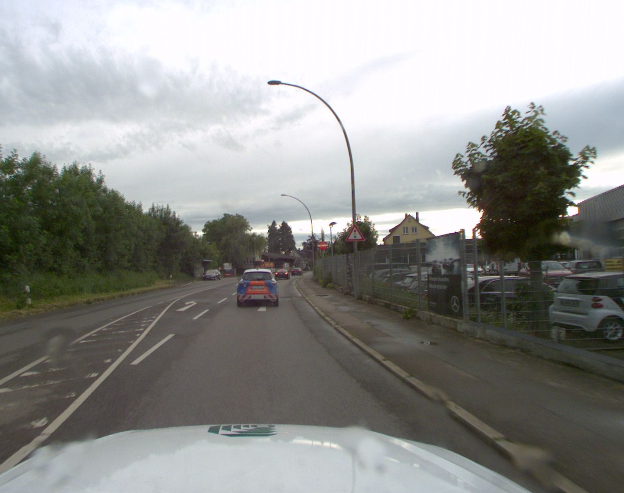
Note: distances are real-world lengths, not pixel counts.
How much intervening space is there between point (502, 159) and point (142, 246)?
32868 millimetres

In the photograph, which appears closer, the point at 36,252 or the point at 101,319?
the point at 101,319

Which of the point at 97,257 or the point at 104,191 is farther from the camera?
the point at 104,191

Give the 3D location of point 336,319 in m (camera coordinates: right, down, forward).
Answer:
(0.56, 2.02, 11.62)

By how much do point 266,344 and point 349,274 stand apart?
13.8 metres

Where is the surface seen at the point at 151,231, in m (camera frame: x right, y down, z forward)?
(-16.41, -1.51, 39.25)

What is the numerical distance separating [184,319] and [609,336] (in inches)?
397

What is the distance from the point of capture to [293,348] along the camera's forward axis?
25.6 ft

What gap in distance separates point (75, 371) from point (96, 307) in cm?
1226

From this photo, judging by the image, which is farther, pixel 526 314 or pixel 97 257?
pixel 97 257

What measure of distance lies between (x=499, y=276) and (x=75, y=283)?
20.4 metres

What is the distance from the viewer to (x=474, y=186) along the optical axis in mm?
12009

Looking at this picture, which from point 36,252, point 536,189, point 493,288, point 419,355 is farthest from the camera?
point 36,252

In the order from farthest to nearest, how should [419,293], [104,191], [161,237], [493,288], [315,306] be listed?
[161,237], [104,191], [315,306], [419,293], [493,288]

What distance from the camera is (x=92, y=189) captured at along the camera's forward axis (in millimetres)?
28704

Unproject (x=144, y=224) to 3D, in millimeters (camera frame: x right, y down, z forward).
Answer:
(-16340, -2113, 37467)

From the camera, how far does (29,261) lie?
17.9 m

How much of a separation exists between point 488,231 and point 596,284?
98.4 inches

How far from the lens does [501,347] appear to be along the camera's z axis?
7.55m

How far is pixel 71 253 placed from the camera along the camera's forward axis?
21559 millimetres

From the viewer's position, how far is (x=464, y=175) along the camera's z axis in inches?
467

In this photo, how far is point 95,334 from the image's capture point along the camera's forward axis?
8.93 metres

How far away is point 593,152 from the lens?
34.3 ft
